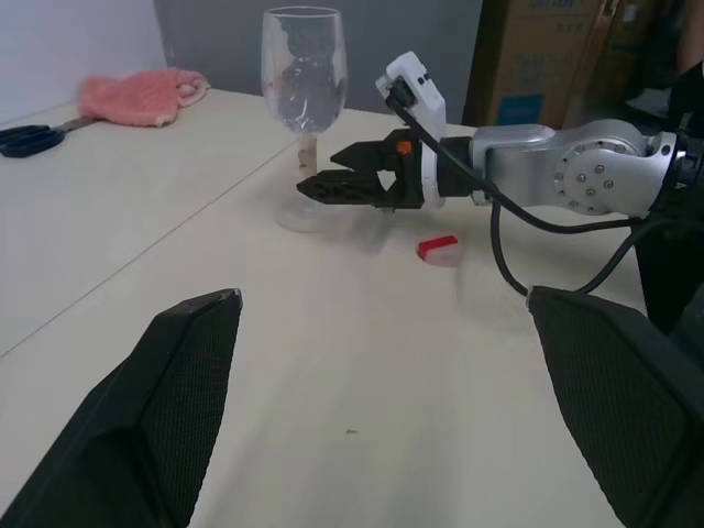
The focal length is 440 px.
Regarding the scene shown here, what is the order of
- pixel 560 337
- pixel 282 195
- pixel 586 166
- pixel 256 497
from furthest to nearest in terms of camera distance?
pixel 282 195
pixel 586 166
pixel 256 497
pixel 560 337

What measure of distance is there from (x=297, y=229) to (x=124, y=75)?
0.54 metres

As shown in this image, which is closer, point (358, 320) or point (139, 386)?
point (139, 386)

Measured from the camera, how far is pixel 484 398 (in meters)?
0.25

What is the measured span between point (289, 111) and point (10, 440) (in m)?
0.27

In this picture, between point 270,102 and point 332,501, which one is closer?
point 332,501

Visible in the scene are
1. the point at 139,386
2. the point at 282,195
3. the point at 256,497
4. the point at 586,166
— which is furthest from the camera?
the point at 282,195

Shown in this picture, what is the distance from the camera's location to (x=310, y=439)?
222 mm

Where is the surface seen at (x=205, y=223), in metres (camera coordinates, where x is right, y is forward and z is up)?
(-0.131, 0.387, 0.037)

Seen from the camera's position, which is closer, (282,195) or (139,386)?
(139,386)

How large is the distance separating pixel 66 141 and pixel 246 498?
528mm

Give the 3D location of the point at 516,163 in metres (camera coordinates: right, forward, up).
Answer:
(0.115, 0.304, 0.072)

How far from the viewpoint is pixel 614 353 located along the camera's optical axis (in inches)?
2.86

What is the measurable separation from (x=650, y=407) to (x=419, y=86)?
27.9cm

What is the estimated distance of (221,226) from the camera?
38.6 centimetres

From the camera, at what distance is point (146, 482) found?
62 mm

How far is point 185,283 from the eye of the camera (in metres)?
0.32

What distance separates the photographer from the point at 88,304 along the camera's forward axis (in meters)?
0.30

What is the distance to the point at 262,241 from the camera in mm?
368

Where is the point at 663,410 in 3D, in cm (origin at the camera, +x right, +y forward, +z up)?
(4.5, 6.2, -2.1)

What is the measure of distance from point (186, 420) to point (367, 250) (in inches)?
11.57

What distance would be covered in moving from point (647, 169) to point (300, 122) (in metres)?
0.24

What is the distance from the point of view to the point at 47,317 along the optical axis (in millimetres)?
287
